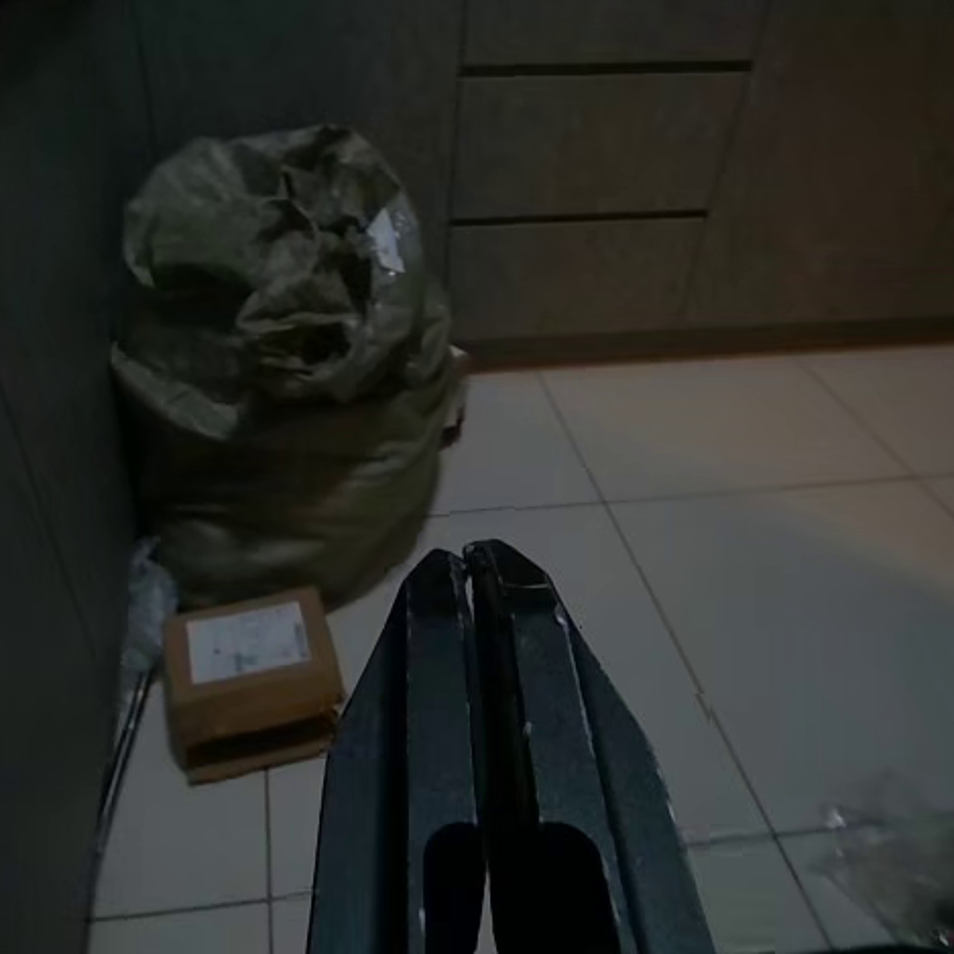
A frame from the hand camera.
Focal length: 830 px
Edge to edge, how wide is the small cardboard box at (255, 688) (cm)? about 19.9 centimeters
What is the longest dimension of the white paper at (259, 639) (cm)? about 14.0 centimeters
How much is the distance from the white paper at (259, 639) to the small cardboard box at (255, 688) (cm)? about 6.6 centimeters
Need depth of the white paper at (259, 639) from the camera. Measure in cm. about 100.1 centimeters
